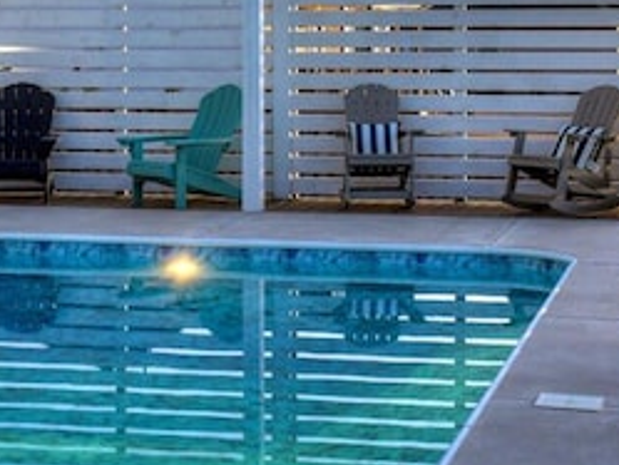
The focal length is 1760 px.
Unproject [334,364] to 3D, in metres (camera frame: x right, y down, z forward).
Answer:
(0.12, 0.65, 8.79)

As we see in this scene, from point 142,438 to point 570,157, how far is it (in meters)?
6.55

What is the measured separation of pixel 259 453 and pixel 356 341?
2492mm

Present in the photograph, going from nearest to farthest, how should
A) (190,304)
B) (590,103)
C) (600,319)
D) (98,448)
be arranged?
1. (98,448)
2. (600,319)
3. (190,304)
4. (590,103)

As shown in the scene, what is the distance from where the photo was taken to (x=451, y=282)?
11.1 metres

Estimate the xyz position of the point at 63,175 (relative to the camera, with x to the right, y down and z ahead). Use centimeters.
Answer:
(-208, -48, 1477)

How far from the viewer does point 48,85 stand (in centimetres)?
1458

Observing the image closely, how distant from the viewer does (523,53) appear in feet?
45.2

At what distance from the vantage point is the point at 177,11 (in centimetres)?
1433

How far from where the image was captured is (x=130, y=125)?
47.6ft

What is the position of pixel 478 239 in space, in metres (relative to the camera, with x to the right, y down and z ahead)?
(1.11, 0.05, 11.72)

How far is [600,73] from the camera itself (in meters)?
13.6

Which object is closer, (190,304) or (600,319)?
(600,319)

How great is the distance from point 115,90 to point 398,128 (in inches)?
95.6

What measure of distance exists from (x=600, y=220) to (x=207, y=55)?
351cm

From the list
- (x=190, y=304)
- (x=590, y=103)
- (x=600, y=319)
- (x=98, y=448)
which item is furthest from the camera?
(x=590, y=103)

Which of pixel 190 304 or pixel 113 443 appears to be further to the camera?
pixel 190 304

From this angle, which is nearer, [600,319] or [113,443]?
[113,443]

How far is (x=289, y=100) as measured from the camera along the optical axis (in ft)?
46.5

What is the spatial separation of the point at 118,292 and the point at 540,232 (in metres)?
3.14

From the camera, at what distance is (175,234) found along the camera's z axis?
1181cm

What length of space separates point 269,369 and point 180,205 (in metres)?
5.14

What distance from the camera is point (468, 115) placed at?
13928 mm
